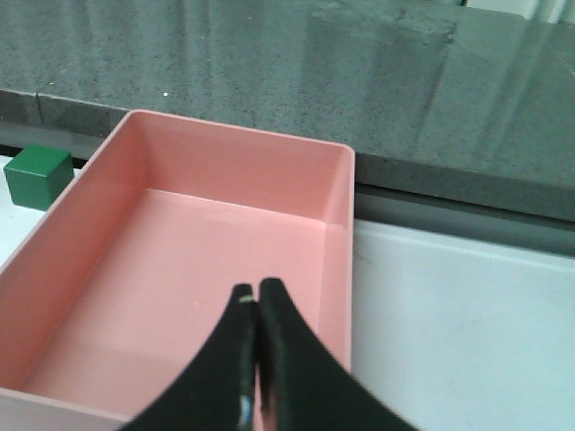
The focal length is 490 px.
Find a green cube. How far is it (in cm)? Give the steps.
Pixel: (39, 172)
Endpoints: (31, 206), (43, 147)
Apparent span = sqrt((43 - 31)**2 + (206 - 147)**2) = 60 px
Real span ~ 6.5 cm
Distance from the camera = focal length * real span / apparent span = 490 * 6.5 / 60 = 53.1 cm
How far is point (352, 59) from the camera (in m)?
0.710
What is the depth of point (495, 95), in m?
0.662
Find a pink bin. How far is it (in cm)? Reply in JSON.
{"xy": [184, 209], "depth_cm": 54.3}
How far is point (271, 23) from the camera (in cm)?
79.9
